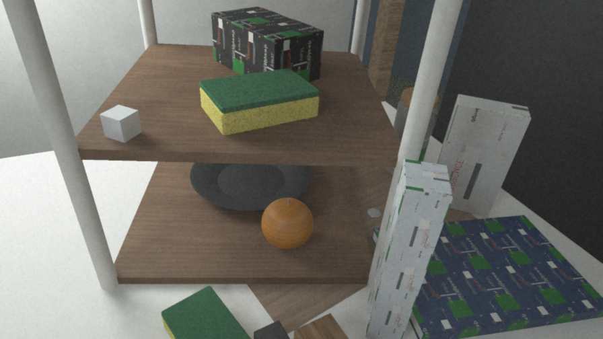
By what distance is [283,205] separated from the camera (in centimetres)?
48.5

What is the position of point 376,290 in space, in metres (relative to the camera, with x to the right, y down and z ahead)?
(0.074, 0.119, 0.392)

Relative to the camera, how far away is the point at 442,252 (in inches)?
20.18

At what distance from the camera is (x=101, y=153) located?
0.360 m

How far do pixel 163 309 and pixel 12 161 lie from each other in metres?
0.407

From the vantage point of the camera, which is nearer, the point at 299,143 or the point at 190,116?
the point at 299,143

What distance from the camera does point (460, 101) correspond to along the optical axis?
0.532 meters

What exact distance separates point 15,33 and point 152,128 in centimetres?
13.4

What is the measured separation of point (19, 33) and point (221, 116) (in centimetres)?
16.3

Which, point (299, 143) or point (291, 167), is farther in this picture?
point (291, 167)

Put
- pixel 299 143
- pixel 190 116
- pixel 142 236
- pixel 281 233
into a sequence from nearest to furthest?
1. pixel 299 143
2. pixel 190 116
3. pixel 281 233
4. pixel 142 236

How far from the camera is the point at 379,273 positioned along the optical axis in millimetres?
388

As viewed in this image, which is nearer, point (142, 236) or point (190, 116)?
point (190, 116)

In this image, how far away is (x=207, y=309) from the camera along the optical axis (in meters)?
0.413

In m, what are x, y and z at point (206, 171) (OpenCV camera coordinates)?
(-0.145, 0.003, 0.614)

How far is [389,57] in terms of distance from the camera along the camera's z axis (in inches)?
102.56

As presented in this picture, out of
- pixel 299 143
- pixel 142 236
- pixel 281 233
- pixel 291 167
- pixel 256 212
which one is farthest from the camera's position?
pixel 291 167

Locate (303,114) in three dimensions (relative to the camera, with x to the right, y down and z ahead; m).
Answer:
(0.002, -0.059, 0.421)

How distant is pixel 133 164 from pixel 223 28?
287 millimetres

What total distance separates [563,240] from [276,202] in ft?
1.370

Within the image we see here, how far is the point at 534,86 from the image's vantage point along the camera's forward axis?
2.561ft

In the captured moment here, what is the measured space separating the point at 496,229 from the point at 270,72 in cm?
37.6

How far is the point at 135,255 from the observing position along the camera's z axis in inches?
19.00
